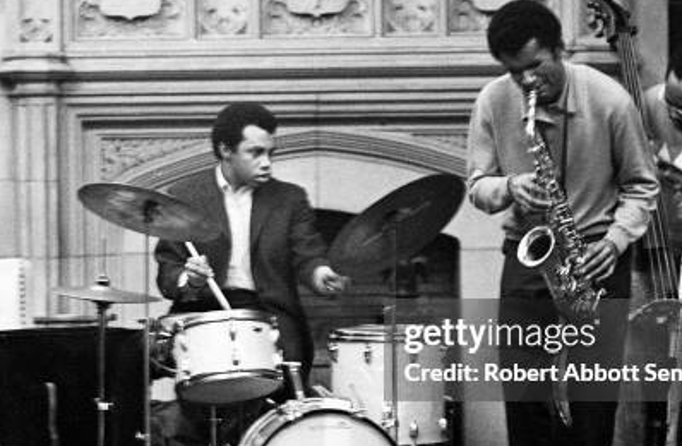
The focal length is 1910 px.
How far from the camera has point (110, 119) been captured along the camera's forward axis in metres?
10.3

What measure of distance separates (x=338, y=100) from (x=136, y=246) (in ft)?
4.42

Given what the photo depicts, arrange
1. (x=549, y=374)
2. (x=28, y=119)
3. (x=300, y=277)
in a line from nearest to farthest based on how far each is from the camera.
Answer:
1. (x=549, y=374)
2. (x=300, y=277)
3. (x=28, y=119)

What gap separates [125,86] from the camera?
10266mm

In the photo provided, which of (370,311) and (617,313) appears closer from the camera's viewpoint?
(617,313)

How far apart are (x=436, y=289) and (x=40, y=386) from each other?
316cm

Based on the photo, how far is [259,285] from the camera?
8.43 metres

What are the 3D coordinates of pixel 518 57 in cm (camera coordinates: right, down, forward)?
(65, -61, 703)

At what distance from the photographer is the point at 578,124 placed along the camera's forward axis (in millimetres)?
7193

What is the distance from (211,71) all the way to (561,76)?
11.4ft

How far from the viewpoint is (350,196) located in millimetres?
10366

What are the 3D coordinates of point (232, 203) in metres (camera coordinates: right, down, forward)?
(-0.49, -0.09, 8.54)

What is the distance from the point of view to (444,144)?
1037cm

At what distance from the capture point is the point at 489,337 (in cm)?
947

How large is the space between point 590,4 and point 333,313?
2908mm

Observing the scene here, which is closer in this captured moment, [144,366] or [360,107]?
[144,366]

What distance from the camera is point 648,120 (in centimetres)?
866

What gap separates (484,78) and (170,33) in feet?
5.62

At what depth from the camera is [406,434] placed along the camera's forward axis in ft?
25.9

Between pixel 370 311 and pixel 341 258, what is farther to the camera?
pixel 370 311

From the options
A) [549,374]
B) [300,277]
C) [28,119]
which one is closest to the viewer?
[549,374]

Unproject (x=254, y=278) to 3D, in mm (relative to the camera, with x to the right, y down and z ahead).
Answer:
(-383, 247, 8437)

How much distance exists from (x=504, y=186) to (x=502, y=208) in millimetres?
87
